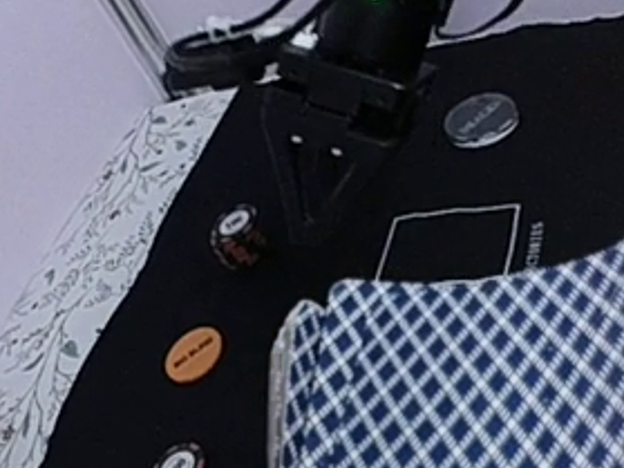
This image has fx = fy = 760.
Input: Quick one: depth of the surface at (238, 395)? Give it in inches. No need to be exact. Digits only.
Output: 20
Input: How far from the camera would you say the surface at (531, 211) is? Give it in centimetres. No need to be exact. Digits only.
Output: 51
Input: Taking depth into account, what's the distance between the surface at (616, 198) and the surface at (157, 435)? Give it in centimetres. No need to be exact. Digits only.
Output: 35
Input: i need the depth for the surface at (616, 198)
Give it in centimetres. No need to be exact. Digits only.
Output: 48
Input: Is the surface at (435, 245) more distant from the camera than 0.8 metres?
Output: no
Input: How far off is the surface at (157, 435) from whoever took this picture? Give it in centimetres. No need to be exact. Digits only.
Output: 51
